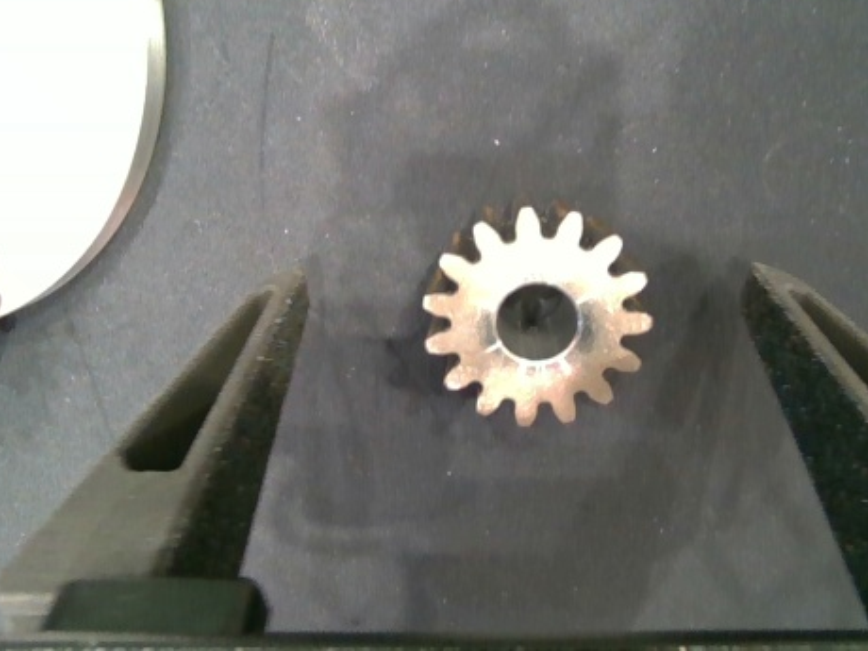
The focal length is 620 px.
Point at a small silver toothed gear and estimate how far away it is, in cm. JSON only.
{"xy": [538, 261], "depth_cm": 10.9}
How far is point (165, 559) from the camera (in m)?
0.07
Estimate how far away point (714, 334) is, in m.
0.14
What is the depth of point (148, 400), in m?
0.15
